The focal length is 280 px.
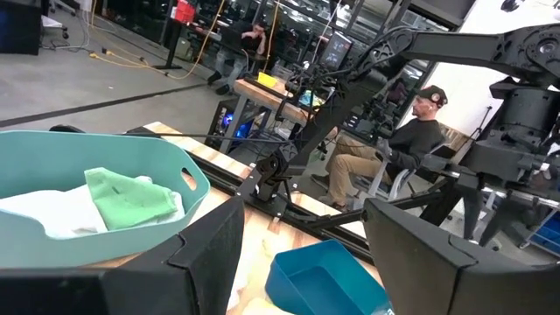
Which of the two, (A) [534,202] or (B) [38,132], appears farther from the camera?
(B) [38,132]

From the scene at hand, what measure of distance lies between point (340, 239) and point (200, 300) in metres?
0.690

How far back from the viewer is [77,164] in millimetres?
468

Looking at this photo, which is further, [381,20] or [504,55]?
[381,20]

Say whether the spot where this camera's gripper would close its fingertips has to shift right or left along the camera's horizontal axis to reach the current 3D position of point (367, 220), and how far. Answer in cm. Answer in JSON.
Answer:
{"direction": "right", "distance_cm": 2.1}

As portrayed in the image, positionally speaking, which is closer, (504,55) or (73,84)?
(504,55)

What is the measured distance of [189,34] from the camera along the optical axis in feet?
14.859

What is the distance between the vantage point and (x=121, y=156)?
0.514 metres

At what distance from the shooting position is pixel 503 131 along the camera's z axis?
348mm

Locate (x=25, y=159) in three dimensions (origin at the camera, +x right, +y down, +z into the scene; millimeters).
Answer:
(-377, -1, 412)

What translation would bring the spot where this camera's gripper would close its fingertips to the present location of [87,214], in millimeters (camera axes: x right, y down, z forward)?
(-279, 57, 278)

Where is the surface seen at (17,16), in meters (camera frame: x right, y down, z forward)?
(-2.461, -1.343, 2.626)

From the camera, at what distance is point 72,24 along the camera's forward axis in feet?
13.428

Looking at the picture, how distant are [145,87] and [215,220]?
377.8 centimetres

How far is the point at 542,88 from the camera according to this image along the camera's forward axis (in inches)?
13.35

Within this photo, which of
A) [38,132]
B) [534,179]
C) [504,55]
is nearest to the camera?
[534,179]

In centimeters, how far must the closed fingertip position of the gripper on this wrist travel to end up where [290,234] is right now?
57.4

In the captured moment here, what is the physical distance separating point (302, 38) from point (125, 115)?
2.728 meters

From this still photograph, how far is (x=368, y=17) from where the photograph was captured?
4.044 metres

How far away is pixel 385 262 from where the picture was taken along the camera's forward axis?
8.9cm

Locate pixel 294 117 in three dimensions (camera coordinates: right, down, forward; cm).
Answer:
(8.0, -26.8, 179.5)

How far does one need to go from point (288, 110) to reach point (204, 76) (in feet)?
10.994

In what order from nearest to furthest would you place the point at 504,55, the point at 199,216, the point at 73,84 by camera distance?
the point at 504,55 < the point at 199,216 < the point at 73,84

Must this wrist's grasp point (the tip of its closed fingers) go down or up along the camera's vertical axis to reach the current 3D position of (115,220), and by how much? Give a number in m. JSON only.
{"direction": "down", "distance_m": 0.068}

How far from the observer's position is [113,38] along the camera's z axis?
4.490 m

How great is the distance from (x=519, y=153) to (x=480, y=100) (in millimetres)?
4231

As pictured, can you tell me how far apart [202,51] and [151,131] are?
4.255 m
